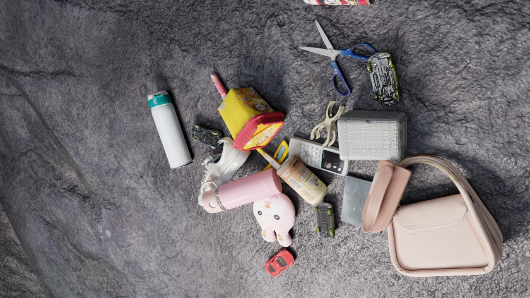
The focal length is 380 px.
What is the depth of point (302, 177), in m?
0.849
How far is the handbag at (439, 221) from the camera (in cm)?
74.0
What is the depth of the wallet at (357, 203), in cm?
84.3
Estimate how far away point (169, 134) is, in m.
1.054
